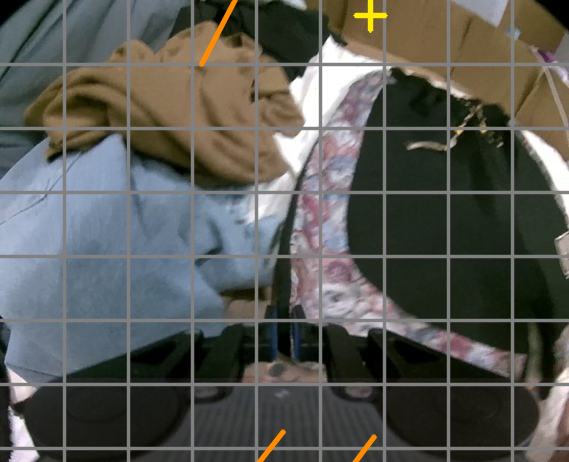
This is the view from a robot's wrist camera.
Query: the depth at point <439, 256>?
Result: 26.0 centimetres
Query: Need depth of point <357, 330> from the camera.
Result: 22.9 centimetres
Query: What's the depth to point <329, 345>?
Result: 8.5 centimetres
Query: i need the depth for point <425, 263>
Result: 25.6 centimetres
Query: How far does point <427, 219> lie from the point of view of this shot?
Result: 28.1 centimetres
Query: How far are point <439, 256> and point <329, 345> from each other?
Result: 23.9 centimetres
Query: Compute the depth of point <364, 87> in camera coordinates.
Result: 38.0 centimetres
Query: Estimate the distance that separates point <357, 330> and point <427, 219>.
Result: 16.1 centimetres
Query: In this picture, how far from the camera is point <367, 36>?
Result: 51.4 centimetres
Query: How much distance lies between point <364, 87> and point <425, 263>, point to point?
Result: 32.2 centimetres
